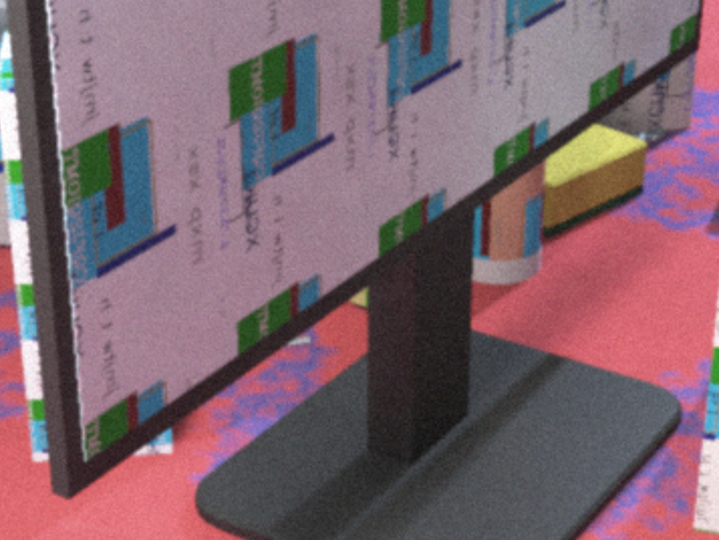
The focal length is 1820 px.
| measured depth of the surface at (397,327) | 841 mm |
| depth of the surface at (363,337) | 1005 mm |
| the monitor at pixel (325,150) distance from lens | 711 mm |
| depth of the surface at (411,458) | 868 mm |
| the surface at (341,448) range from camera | 884 mm |
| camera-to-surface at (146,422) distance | 653 mm |
